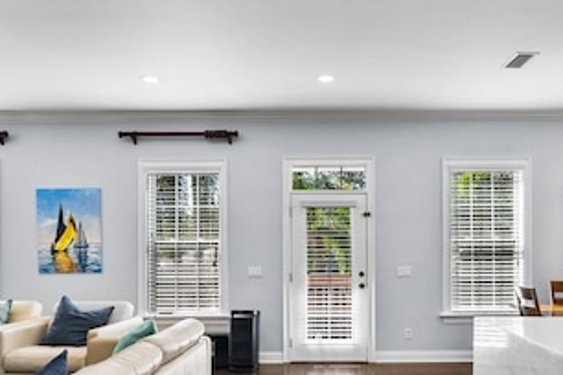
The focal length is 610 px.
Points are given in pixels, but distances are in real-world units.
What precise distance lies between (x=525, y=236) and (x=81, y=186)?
17.4 ft

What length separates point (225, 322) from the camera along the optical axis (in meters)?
6.87

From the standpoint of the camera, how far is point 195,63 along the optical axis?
550cm

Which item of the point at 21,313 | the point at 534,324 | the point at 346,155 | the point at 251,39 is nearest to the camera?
the point at 534,324

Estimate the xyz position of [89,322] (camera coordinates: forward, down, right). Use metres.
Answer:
(5.62, 1.27, -1.78)

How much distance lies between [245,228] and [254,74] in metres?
2.08

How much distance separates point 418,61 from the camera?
5.34 meters

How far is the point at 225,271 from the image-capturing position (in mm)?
7170

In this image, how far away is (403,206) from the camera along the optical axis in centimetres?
710

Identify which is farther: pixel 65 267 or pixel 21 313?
pixel 65 267

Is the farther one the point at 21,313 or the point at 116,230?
the point at 116,230

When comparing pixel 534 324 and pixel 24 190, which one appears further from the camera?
pixel 24 190

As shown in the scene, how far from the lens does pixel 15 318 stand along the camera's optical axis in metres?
6.01

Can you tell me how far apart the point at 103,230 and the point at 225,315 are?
1771mm

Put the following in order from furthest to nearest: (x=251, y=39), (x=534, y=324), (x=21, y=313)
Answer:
(x=21, y=313) > (x=251, y=39) > (x=534, y=324)

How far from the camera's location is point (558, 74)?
18.5 feet

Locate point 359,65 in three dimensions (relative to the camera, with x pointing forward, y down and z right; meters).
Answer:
(5.47, -1.05, 0.70)

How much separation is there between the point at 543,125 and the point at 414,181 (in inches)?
65.5

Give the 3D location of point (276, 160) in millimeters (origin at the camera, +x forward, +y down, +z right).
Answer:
(7248, -291, -41)

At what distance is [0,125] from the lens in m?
7.53

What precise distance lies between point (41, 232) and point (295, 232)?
302 cm

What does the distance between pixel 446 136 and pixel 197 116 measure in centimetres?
293

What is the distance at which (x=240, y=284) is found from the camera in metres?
7.16
